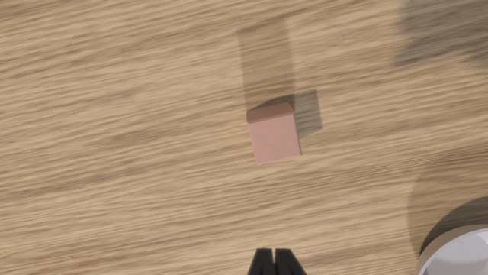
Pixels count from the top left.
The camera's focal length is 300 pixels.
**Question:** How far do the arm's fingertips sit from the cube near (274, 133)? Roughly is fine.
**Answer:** Straight-line range from the fingertips to the cube near (274, 133): 11 centimetres.

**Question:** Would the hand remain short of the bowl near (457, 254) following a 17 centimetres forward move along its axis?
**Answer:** no

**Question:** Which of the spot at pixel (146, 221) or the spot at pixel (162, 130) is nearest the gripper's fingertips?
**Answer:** The hand is nearer to either the spot at pixel (146, 221) or the spot at pixel (162, 130), and that one is the spot at pixel (162, 130).

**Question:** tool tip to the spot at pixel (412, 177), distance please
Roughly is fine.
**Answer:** The distance separating the spot at pixel (412, 177) from the fingertips is 19 centimetres.

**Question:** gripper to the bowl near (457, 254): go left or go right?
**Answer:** The lateral correction needed for the bowl near (457, 254) is to the right.

